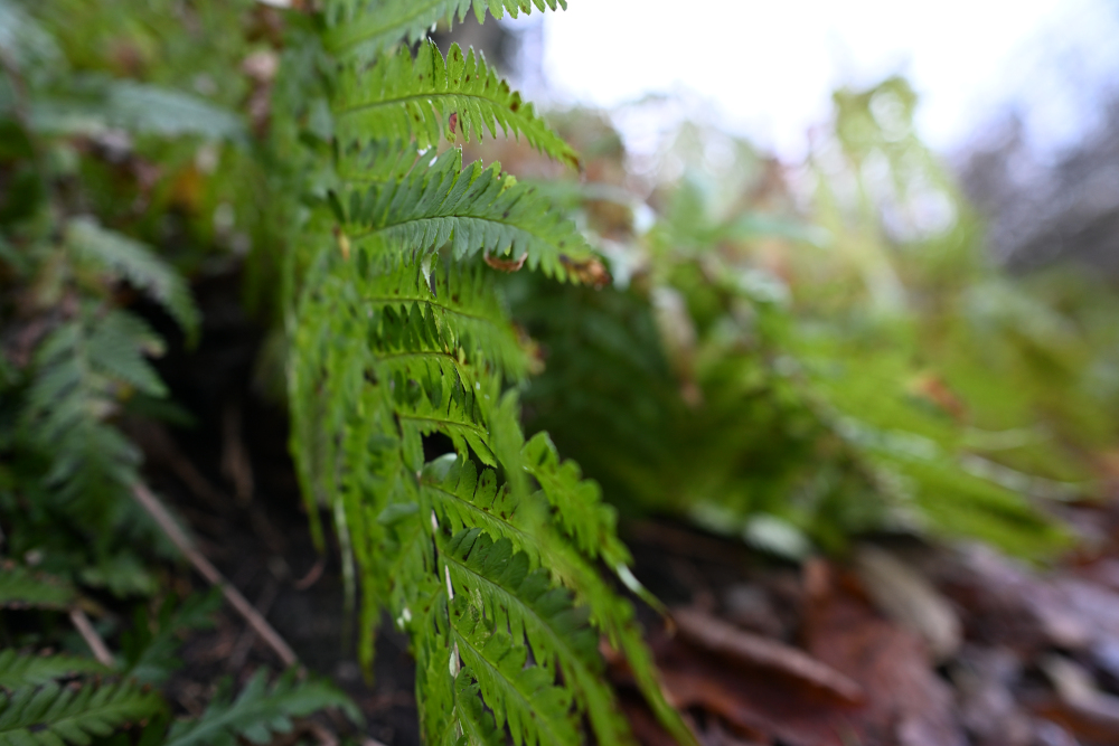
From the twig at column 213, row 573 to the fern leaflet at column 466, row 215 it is 6.9 in.
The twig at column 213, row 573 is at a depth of 10.2 in.
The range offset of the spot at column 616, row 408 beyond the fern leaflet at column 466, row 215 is 7.2 in.
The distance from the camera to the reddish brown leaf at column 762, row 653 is 12.3 in.
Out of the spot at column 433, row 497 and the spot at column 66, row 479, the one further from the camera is the spot at column 66, row 479.
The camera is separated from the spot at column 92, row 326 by 10.3 in.
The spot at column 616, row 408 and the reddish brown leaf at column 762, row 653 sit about 4.9 in from each other.
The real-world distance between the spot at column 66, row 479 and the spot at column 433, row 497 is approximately 5.8 in.
